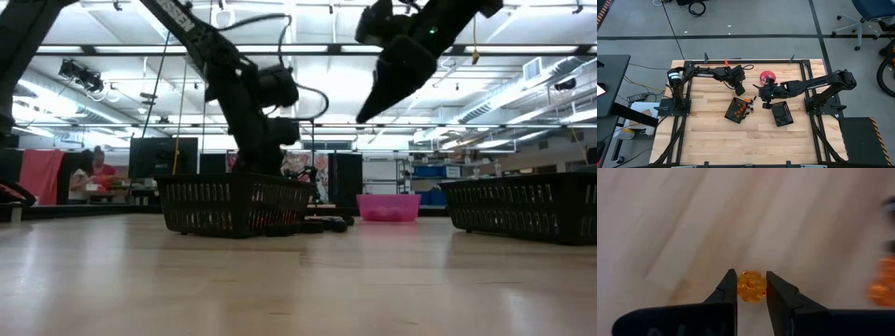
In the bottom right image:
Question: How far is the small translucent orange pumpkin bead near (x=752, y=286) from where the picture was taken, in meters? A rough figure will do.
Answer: 0.10 meters

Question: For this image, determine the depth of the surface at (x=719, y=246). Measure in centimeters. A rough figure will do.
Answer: 12 centimeters

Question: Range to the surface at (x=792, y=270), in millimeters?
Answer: 122 millimeters

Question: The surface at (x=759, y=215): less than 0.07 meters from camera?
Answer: no

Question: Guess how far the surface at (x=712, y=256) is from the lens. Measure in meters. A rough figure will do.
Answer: 0.12 meters

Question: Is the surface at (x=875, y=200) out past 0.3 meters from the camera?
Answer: no

